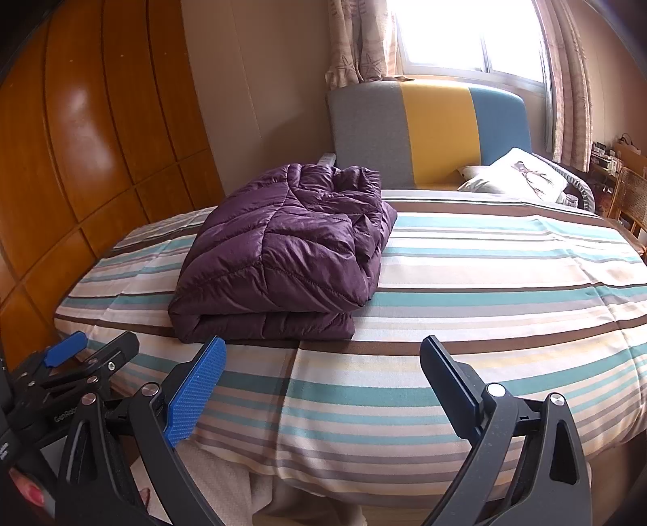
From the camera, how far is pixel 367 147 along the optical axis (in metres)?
1.082

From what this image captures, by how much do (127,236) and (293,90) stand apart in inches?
47.69

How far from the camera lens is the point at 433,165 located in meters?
1.051

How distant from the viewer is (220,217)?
31.7 centimetres

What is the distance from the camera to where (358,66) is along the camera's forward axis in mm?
996

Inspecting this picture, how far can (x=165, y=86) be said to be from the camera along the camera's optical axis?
3.148 ft

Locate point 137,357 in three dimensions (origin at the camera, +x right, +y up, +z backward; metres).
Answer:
(-0.256, -0.121, -0.255)

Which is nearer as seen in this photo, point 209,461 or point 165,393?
point 165,393

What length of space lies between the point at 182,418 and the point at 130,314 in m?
0.401

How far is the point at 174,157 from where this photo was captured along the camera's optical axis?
3.865 feet

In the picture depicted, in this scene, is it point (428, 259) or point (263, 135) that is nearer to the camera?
point (428, 259)

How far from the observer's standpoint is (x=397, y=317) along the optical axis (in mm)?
256

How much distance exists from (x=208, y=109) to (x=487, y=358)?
1.913 m

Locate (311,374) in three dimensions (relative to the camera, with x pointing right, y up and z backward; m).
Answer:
(-0.012, -0.097, -0.218)

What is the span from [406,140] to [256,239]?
1078 mm

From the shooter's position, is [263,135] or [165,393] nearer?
[165,393]

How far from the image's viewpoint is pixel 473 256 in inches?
12.45
